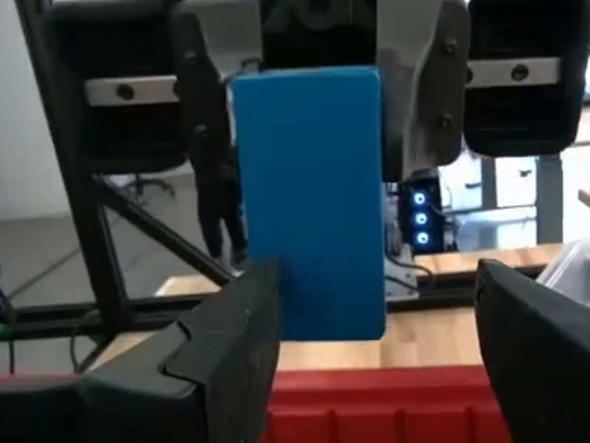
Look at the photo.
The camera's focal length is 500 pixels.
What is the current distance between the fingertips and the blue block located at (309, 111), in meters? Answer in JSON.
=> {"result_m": 0.041}
